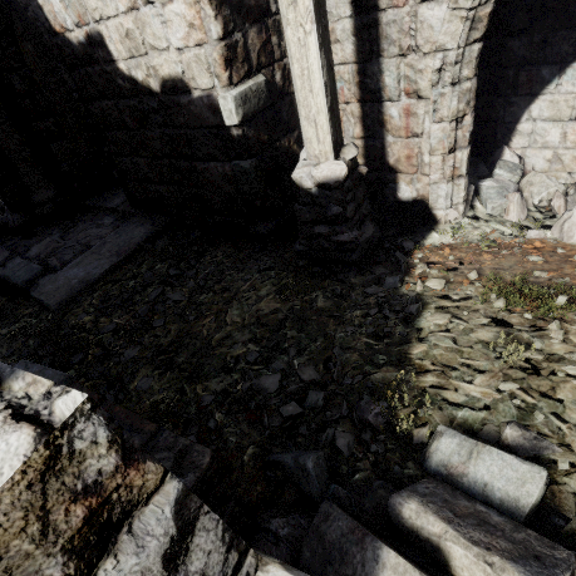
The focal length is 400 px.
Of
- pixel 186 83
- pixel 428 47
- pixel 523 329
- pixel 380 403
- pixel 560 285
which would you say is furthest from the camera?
pixel 186 83

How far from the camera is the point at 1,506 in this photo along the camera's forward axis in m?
0.81

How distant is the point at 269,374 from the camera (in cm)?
337

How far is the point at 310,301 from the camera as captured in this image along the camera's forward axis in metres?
4.17

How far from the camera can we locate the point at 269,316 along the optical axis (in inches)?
162

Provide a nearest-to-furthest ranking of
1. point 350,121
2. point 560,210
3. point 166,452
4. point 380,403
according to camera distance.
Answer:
point 166,452 < point 380,403 < point 350,121 < point 560,210

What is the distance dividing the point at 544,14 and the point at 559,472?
652 centimetres

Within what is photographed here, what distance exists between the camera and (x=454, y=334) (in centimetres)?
338

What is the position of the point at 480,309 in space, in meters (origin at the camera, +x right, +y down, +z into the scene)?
(1.67, 0.20, 3.65)

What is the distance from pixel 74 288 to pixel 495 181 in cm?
601

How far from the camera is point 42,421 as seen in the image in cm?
93

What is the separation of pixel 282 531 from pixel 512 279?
125 inches

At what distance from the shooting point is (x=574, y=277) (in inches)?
158

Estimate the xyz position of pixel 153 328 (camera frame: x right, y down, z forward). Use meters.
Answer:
(-1.53, 0.47, 4.44)

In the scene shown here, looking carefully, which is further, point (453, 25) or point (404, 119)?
point (404, 119)

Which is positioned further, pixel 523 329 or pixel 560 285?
pixel 560 285

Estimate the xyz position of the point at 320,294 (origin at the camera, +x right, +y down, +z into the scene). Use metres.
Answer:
(0.33, 0.08, 4.25)

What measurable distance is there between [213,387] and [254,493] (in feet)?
3.66

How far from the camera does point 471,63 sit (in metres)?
4.25

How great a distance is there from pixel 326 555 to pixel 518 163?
259 inches

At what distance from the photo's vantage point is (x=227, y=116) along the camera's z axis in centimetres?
459

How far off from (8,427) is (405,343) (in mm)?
2973
